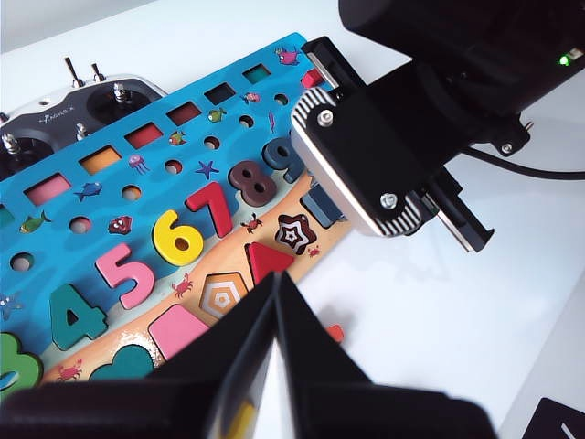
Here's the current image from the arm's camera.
**Question:** What's the distance to pixel (290, 303) from the camera position? Tell me briefly.
**Answer:** Estimated at 97 millimeters.

**Question:** Estimate depth: pixel (504, 363). Tell me briefly.
**Answer:** Close to 309 millimeters.

**Question:** If I'm looking through this camera, how far away is pixel (378, 375)? Tell me briefly.
**Answer:** Close to 295 millimeters.

**Question:** Pixel (290, 303) from pixel (142, 364), distance? Tell me briefly.
**Answer:** Best guess: 217 millimeters.

